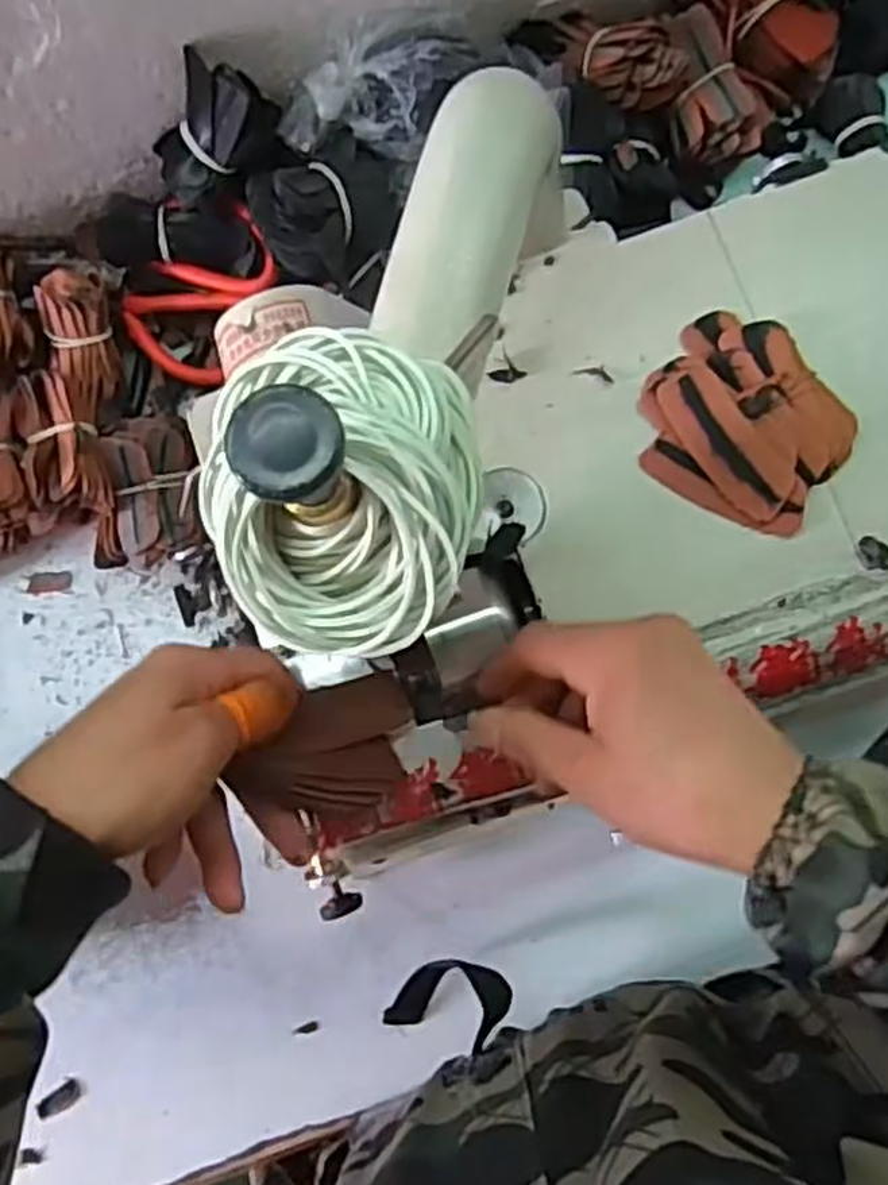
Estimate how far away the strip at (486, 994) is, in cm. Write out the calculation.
Edges: (403, 984), (505, 1018)
Actual size ≈ 5.7 cm
Size in the image = sqrt((505 - 403)^2 + (1018 - 984)^2) = 108 px
Focal length ≈ 930 px
Distance from the camera = focal length * actual size / size in the image = 930 * 5.7 / 108 = 49.1 cm
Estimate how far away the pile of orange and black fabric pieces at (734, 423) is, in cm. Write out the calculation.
Edges: (664, 366), (830, 479)
Actual size ≈ 8.6 cm
Size in the image = sqrt((830 - 664)^2 + (479 - 366)^2) = 201 px
Distance from the camera = focal length * actual size / size in the image = 930 * 8.6 / 201 = 39.8 cm
